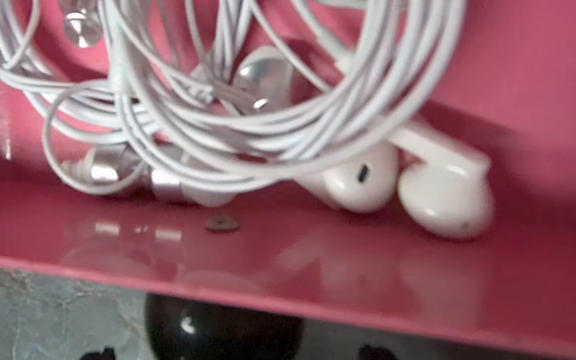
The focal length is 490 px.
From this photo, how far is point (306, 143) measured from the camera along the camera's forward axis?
93 mm

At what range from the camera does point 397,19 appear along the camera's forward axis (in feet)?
0.28

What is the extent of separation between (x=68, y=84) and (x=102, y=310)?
67 mm

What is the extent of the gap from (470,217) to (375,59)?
0.03 m

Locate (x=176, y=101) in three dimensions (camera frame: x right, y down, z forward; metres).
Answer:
(-0.022, -0.015, 0.094)

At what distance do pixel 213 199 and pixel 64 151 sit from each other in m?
0.04

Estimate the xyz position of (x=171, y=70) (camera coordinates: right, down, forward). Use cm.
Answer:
(-2.3, -2.0, 9.4)

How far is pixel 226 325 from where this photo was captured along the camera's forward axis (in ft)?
0.29

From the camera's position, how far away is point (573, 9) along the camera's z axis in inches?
3.77

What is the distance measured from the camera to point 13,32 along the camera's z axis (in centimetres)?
10.9

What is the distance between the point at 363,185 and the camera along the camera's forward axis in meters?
0.10

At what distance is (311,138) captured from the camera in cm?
9.2

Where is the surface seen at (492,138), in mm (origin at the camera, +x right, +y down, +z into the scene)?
(40, -9, 104)

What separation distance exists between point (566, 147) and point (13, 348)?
15.7cm

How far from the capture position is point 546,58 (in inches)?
3.89

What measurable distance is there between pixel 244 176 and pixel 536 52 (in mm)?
60

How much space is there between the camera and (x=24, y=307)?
6.04 inches
